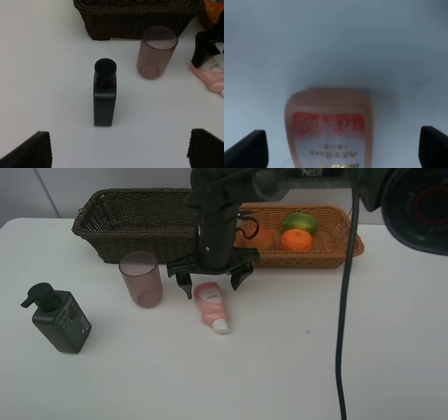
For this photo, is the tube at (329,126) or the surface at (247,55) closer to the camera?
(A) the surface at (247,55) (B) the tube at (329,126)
B
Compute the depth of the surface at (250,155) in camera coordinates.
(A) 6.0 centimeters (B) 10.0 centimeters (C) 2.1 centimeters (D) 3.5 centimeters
B
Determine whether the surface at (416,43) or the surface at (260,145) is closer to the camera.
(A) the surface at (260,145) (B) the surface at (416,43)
A
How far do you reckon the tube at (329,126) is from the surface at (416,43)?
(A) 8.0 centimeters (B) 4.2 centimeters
A
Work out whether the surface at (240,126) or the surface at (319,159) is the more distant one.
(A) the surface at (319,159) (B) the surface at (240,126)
B
